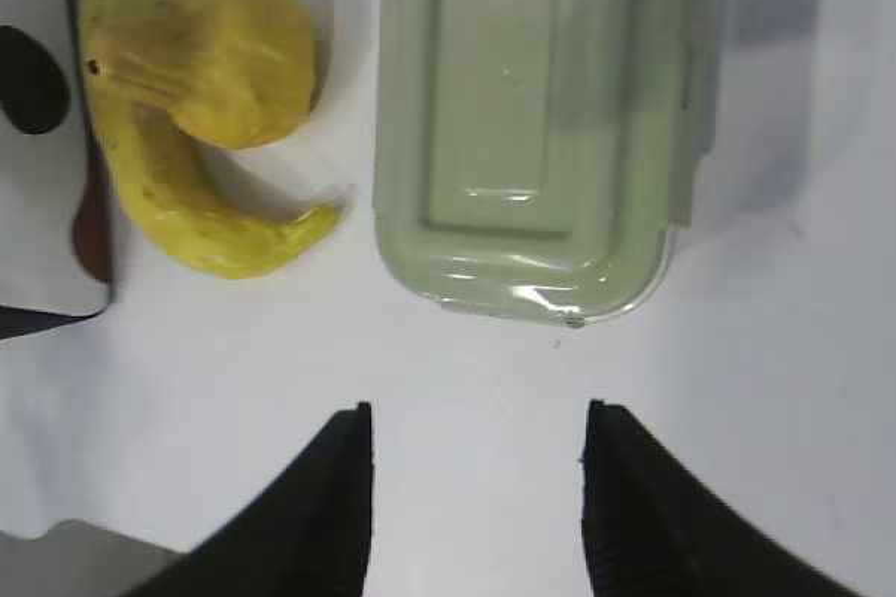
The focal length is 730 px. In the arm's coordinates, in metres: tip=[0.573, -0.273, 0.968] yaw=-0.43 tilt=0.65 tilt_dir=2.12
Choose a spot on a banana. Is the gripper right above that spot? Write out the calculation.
Banana: pixel (170, 199)
Going straight down, the gripper lands at: (706, 339)
Offset right in the image ≈ -0.228 m
Offset up in the image ≈ 0.053 m
Image right, in the arm's axes = (cos(yaw), sin(yaw)) = (cos(-0.43), sin(-0.43)) = (0.909, -0.417)
Image up, in the arm's axes = (-sin(yaw), cos(yaw)) = (0.417, 0.909)
Move = offset right × image right + offset up × image up = -0.228 × (0.909, -0.417) + 0.053 × (0.417, 0.909) = (-0.185, 0.143) m
Target = tip + move = (0.573, -0.273) + (-0.185, 0.143) = (0.388, -0.130) m
Distance to move = √((-0.185)² + 0.143²) = 0.234 m
Lined up (within 0.02 m)? 0.234 ≥ 0.02, so no
